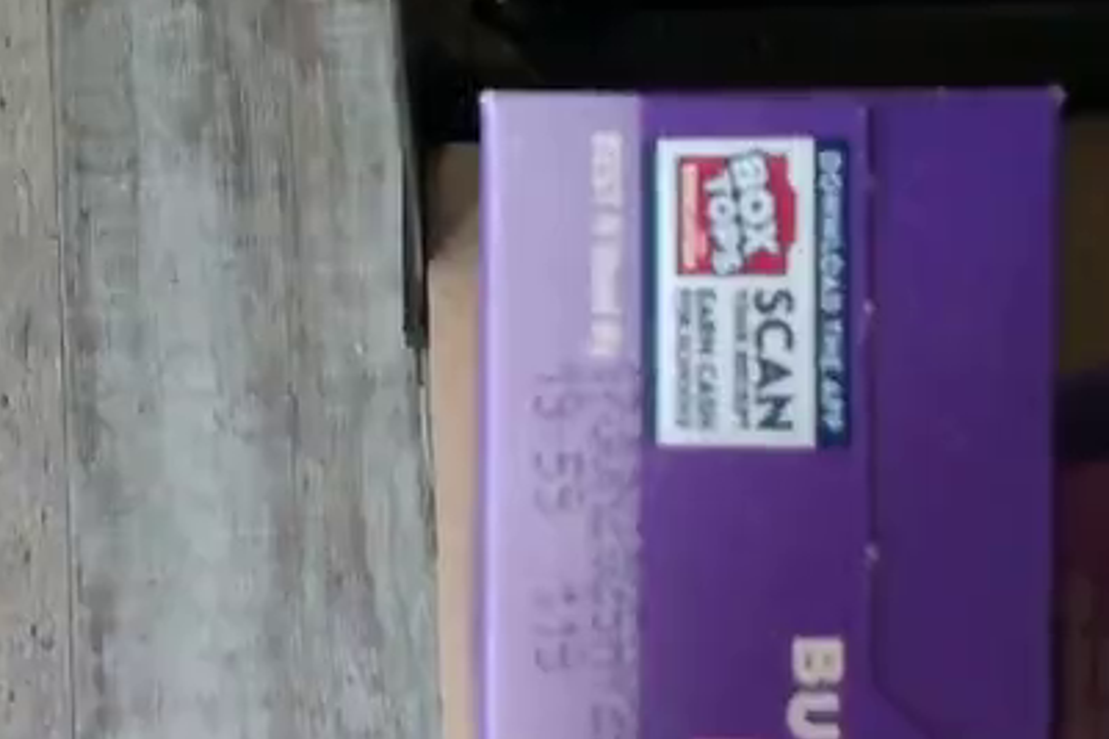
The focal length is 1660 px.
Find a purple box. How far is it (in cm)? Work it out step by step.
Pixel: (764, 377)
Edges: (479, 584), (1049, 584)
Size in pixels = 1049 - 479 = 570 px
Real size ≈ 4.5 cm
Depth = focal length · real size / size in pixels = 1660 · 4.5 / 570 = 13.1 cm
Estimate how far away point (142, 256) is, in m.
0.412
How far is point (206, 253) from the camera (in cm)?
41.2
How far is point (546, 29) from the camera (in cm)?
28.1
